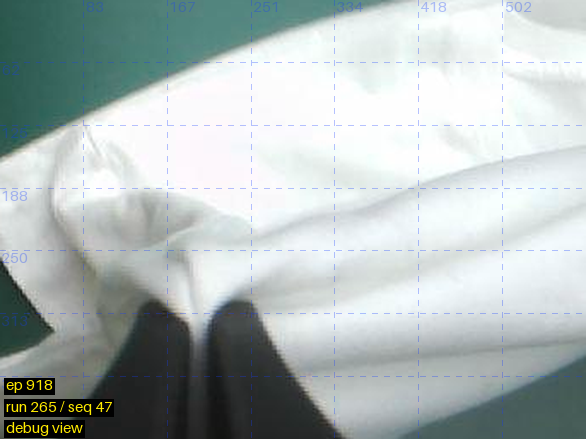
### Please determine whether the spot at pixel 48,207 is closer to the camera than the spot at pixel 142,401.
no

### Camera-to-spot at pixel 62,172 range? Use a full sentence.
The spot at pixel 62,172 is at a depth of 322 millimeters.

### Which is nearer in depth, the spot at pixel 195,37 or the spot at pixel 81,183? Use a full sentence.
Comparing the spot at pixel 195,37 with the spot at pixel 81,183, the nearer to the camera is the spot at pixel 81,183.

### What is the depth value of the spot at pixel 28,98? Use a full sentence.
From the viewpoint of this photo, the spot at pixel 28,98 is 349 millimeters away.

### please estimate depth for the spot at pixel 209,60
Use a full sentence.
Seen from the camera, the spot at pixel 209,60 lies at a depth of 367 millimeters.

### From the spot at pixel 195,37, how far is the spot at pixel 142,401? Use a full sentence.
From the spot at pixel 195,37 to the spot at pixel 142,401 it is 298 millimeters.

